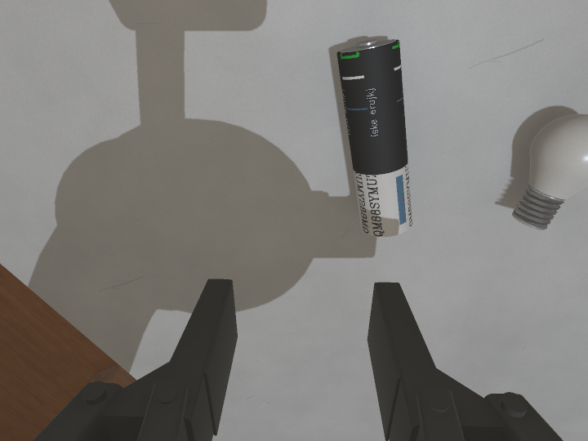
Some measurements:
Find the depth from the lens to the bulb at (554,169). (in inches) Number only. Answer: 5.4
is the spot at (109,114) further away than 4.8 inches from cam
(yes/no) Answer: yes
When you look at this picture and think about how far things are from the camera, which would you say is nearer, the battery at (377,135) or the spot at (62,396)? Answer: battery at (377,135)
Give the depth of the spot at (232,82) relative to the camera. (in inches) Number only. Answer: 5.8
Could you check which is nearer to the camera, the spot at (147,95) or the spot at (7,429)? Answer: spot at (147,95)
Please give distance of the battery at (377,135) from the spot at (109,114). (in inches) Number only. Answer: 4.2
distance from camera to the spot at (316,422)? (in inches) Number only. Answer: 9.4
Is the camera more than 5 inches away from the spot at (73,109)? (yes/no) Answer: yes
